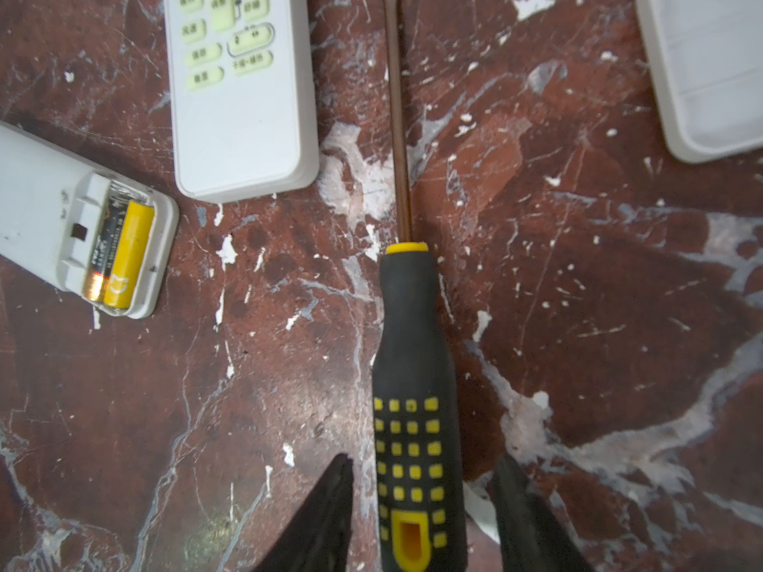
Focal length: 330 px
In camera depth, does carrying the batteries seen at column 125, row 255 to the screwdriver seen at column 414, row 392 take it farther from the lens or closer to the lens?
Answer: closer
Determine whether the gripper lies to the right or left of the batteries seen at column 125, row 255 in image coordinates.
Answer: right
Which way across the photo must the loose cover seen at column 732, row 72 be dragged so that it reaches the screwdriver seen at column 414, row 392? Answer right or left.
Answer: left
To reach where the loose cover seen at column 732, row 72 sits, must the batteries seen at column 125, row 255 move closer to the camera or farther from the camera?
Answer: closer
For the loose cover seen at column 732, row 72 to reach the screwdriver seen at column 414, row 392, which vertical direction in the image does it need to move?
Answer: down
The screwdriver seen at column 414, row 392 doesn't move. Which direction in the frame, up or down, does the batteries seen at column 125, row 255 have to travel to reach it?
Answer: down
